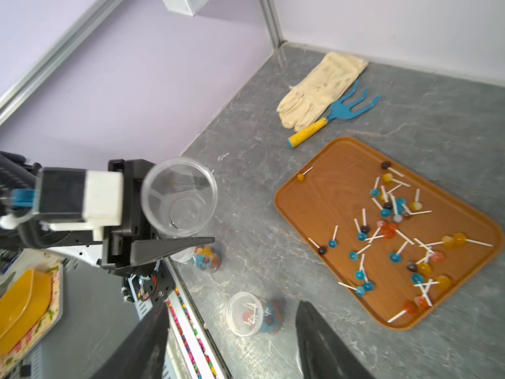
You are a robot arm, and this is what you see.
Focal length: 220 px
Query: Would a 400 mm gap between the fingers be too small for the brown tray at (322, 190)?
Result: nope
Query: So if the brown tray at (322, 190) were to go to where the scattered candies at (390, 231) is, what's that move in the camera's left/right, up/down and forward/back?
Result: right by 76 mm, down by 65 mm, back by 96 mm
